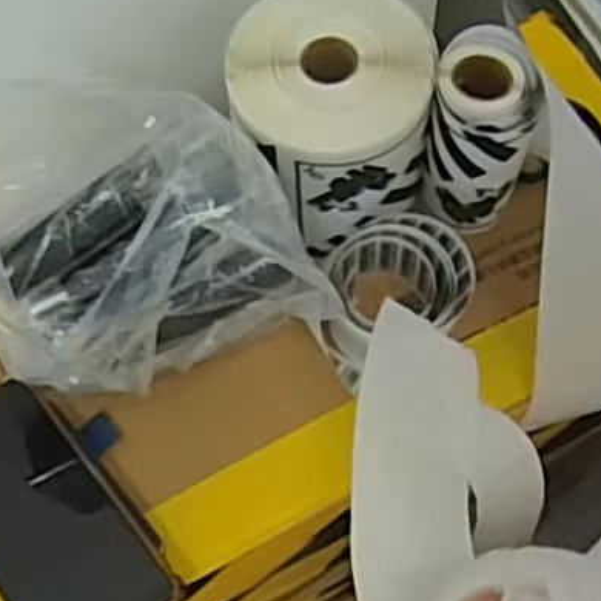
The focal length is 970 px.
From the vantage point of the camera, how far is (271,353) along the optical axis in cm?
56.2

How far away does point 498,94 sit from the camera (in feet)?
1.546

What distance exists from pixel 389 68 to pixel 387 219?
8.3 cm

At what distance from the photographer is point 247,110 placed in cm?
47.3

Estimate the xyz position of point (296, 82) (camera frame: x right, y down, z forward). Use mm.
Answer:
(-2, -107, 479)

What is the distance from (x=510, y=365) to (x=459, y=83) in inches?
6.26

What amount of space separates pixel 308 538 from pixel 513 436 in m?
0.130

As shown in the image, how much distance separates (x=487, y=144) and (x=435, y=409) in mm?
134

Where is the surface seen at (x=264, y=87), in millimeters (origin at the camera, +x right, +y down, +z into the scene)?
(-18, -104, 475)

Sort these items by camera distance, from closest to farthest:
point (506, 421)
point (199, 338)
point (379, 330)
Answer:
point (199, 338) → point (379, 330) → point (506, 421)

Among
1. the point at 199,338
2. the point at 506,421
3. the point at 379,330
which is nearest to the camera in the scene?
the point at 199,338

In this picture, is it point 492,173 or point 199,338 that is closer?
point 199,338

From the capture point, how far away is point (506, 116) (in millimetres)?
474

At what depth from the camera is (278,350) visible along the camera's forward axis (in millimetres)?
564

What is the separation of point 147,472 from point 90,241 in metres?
0.151

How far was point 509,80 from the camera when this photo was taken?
1.560ft

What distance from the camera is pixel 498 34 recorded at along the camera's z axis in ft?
1.580

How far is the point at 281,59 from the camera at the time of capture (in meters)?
0.479

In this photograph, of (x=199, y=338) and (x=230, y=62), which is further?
(x=230, y=62)

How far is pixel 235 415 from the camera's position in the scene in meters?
0.548

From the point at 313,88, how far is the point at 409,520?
0.703 ft

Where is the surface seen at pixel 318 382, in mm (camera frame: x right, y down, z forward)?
(10, 47, 556)

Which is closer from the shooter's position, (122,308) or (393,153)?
(122,308)
